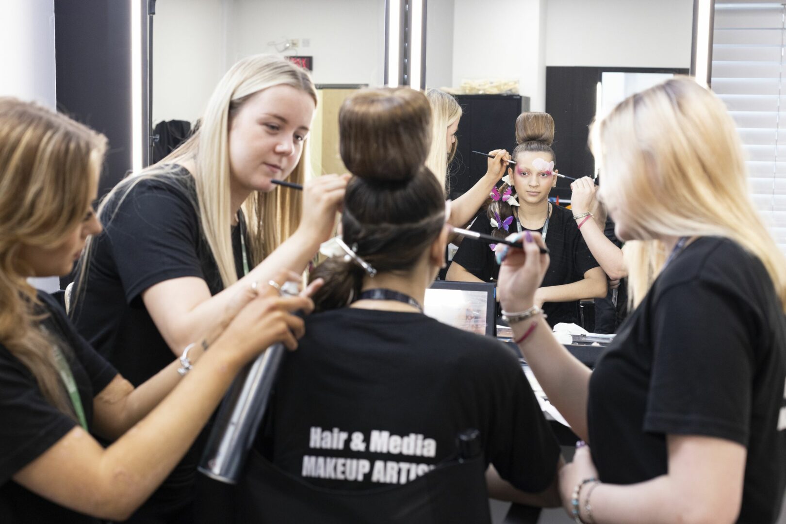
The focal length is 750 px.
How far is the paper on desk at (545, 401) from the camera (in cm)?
164.2
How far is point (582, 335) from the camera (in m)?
2.152
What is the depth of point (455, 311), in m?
2.025
